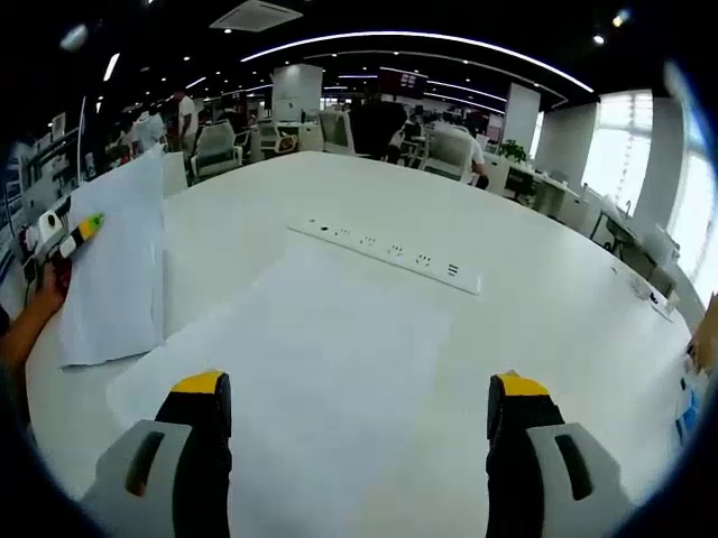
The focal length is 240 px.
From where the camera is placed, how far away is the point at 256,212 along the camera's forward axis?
0.40 metres

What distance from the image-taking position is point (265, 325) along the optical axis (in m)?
0.21

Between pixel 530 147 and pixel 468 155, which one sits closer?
pixel 468 155

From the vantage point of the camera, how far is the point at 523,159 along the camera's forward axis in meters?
2.36

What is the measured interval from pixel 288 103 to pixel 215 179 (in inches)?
208.22

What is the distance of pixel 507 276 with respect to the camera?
0.30 metres

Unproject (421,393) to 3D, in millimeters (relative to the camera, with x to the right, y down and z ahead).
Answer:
(49, 97, 165)

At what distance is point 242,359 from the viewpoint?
0.572 feet

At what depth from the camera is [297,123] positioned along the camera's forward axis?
3.22 metres

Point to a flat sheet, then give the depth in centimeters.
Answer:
[325,359], 18.6 centimeters

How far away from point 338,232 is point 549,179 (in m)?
3.06

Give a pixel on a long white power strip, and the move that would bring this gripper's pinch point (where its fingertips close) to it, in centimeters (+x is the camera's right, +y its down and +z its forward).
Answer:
[387, 252], offset (2.7, -8.2, 19.3)

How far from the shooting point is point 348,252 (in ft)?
1.03

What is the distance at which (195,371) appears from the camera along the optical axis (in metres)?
0.15

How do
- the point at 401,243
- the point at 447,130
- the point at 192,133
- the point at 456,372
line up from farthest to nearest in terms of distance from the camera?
the point at 192,133 → the point at 447,130 → the point at 401,243 → the point at 456,372

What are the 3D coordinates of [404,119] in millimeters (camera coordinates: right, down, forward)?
(372, -1268, 1632)

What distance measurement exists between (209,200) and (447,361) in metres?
0.56

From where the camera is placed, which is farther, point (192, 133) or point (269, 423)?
point (192, 133)

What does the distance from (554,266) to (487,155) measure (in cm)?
251.3

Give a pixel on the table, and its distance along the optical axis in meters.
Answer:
(539, 325), 0.228 meters
